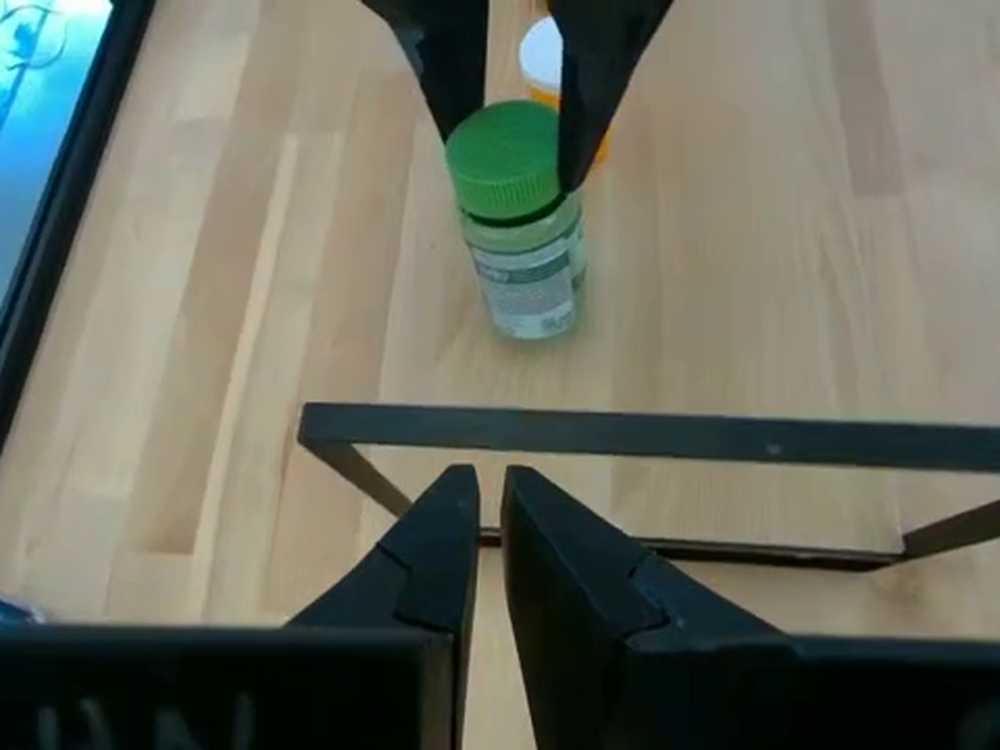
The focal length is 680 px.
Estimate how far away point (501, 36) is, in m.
0.41
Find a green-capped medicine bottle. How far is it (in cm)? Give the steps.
Pixel: (521, 226)
Opposite edges: (465, 236), (580, 205)
Size in the image = √((580 - 465)² + (236 - 205)²) = 119 px
Actual size ≈ 4.4 cm
Depth = focal length · actual size / size in the image = 680 · 4.4 / 119 = 25.1 cm
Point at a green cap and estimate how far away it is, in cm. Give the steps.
Pixel: (503, 138)
Opposite edges: (446, 162), (557, 159)
Size in the image = √((557 - 446)² + (162 - 159)²) = 111 px
Actual size ≈ 3.8 cm
Depth = focal length · actual size / size in the image = 680 · 3.8 / 111 = 23.3 cm
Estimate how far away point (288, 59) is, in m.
0.50
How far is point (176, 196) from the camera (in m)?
0.47
